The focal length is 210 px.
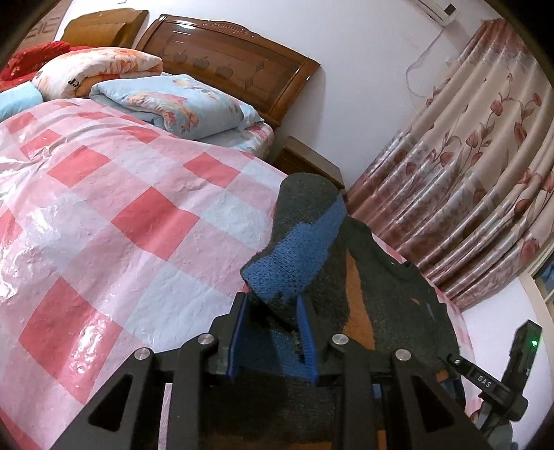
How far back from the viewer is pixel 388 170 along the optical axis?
1190mm

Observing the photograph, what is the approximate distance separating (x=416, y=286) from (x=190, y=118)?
744mm

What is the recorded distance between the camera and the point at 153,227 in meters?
0.14

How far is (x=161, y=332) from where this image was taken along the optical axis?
102 mm

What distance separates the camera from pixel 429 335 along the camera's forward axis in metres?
0.21

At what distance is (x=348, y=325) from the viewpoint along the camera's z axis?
159 millimetres

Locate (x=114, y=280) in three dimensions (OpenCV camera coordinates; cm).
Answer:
(-9.8, 2.4, 10.3)

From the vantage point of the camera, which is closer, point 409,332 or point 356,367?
point 356,367

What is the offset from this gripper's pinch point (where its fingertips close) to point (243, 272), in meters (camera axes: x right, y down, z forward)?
(-0.019, -0.014, 0.008)

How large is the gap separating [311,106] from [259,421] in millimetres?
1684

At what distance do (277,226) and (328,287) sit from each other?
2.49 inches

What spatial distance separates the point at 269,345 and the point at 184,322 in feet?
0.18

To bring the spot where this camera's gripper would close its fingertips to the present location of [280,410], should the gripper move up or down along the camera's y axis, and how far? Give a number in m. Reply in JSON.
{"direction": "down", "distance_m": 0.067}

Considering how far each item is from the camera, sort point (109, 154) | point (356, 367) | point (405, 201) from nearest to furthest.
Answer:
point (356, 367)
point (109, 154)
point (405, 201)

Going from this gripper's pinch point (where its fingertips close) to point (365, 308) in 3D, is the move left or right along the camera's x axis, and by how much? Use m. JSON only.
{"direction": "right", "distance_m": 0.091}

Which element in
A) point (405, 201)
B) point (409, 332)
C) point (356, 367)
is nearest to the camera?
point (356, 367)

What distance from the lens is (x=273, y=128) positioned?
140.1cm

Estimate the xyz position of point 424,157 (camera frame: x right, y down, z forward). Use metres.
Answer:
(0.848, -0.468, 0.898)

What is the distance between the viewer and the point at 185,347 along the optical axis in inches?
2.72

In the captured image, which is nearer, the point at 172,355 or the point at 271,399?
the point at 172,355

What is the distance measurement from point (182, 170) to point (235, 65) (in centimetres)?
149.3

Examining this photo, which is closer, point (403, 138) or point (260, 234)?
point (260, 234)

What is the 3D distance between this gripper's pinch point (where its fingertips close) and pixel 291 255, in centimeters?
3.0

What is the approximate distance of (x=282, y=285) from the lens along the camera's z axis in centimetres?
13.4

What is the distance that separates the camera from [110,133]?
0.18 meters

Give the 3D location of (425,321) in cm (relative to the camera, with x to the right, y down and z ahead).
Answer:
(22.0, 11.5, 23.2)

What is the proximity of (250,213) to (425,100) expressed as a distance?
1786mm
